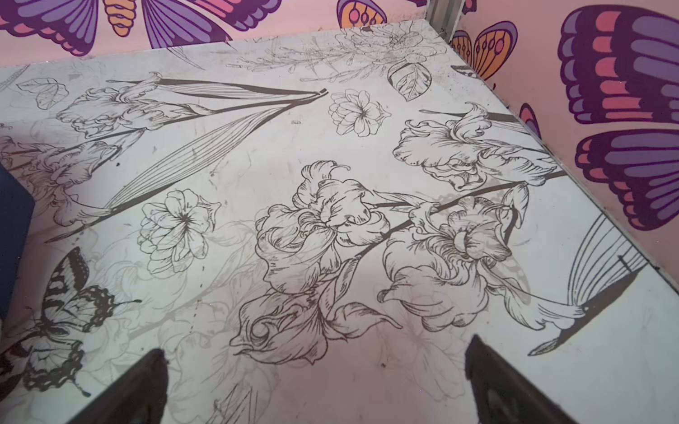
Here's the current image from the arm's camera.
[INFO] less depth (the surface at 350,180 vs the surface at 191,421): surface at 191,421
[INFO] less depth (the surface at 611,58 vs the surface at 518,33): surface at 611,58
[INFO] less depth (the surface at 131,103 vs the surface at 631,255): surface at 631,255
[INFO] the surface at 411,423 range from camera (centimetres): 15.5
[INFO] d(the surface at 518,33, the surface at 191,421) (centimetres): 42.6
